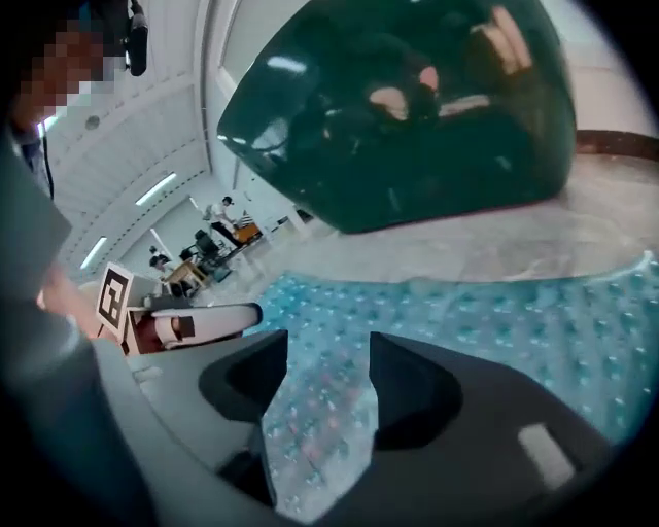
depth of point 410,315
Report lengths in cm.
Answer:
About 19.0cm.
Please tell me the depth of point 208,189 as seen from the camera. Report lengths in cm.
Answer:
About 384.9cm.
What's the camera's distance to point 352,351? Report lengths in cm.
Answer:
About 19.4cm.
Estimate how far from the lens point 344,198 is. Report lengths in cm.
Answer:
About 41.0cm.
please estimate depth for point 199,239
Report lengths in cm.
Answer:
About 321.4cm.
